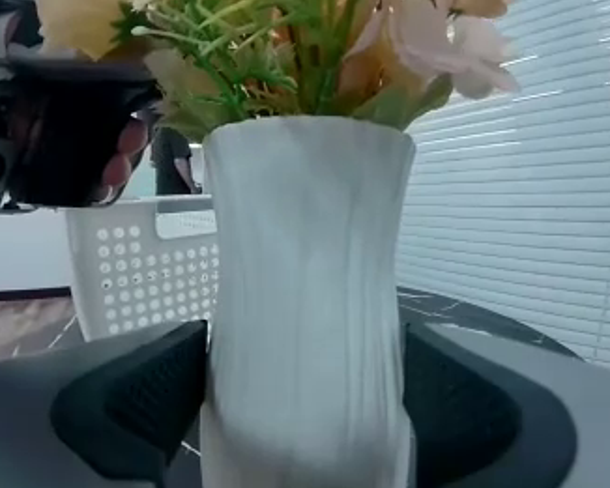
What's the camera depth reading for the spot at (x=124, y=277)? Use centimeters. Leave out the unit.
27.1
Does the gap between the lens and the spot at (x=204, y=253) exceed 13 centimetres?
yes
Give me the direct distance from the spot at (x=180, y=268) to the spot at (x=60, y=301). Use centimeters. Leave out the unit.
310.1
